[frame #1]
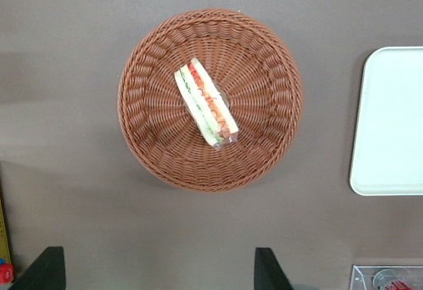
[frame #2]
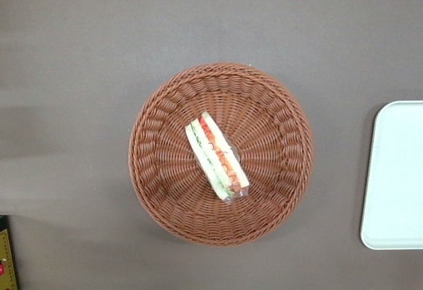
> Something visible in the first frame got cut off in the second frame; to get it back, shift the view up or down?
Down
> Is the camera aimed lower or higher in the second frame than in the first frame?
Higher
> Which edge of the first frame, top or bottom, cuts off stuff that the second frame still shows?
Top
